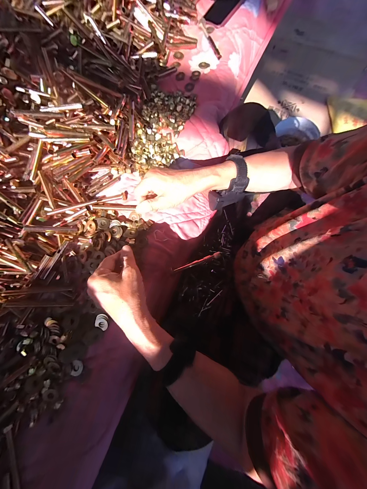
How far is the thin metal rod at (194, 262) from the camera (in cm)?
32.9
